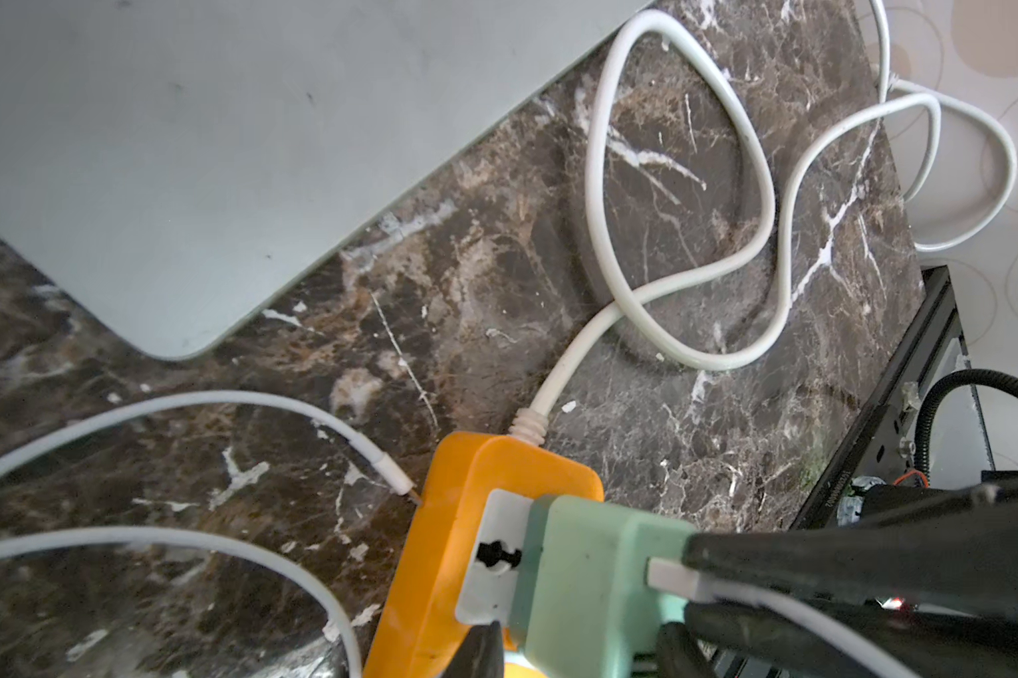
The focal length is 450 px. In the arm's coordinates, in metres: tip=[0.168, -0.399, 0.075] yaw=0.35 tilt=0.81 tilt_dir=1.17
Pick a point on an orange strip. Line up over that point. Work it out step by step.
Orange strip: pixel (440, 549)
Spot straight below the gripper: (574, 647)
Offset right in the image ~ -0.017 m
Offset up in the image ~ 0.016 m
Image right, in the arm's axes = (cos(yaw), sin(yaw)) = (cos(0.35), sin(0.35)) = (0.939, 0.343)
Image up, in the arm's axes = (-sin(yaw), cos(yaw)) = (-0.343, 0.939)
Move = offset right * image right + offset up * image up = -0.017 * (0.939, 0.343) + 0.016 * (-0.343, 0.939) = (-0.021, 0.009) m
New position = tip + move = (0.168, -0.399) + (-0.021, 0.009) = (0.147, -0.390) m
Length of the move = sqrt((-0.021)**2 + 0.009**2) = 0.023 m
Already lined up (within 0.02 m)? 0.023 >= 0.02, so no
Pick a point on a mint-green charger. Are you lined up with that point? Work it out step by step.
Mint-green charger: pixel (592, 603)
Spot straight below the gripper: (574, 647)
Offset right in the image ~ 0.004 m
Offset up in the image ~ 0.008 m
Image right, in the arm's axes = (cos(yaw), sin(yaw)) = (cos(0.35), sin(0.35)) = (0.939, 0.343)
Image up, in the arm's axes = (-sin(yaw), cos(yaw)) = (-0.343, 0.939)
Move = offset right * image right + offset up * image up = 0.004 * (0.939, 0.343) + 0.008 * (-0.343, 0.939) = (0.001, 0.009) m
New position = tip + move = (0.168, -0.399) + (0.001, 0.009) = (0.169, -0.390) m
Length of the move = sqrt(0.001**2 + 0.009**2) = 0.009 m
Lined up (within 0.02 m)? 0.009 < 0.02, so yes
